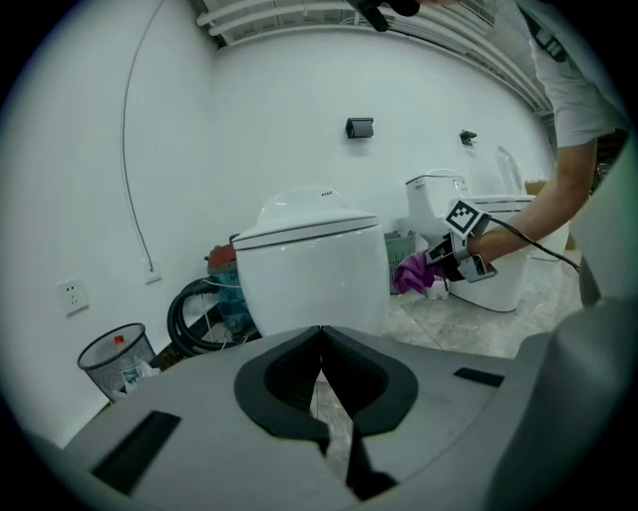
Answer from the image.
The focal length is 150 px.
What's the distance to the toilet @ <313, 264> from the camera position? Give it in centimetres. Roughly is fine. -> around 22 cm
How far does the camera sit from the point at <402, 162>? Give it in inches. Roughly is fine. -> around 37 in
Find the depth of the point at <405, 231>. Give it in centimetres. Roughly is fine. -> around 102 cm
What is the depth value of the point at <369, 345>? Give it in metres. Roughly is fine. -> around 0.07 m
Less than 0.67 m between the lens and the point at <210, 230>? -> no
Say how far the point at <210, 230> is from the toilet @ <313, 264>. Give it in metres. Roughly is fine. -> around 1.02 m
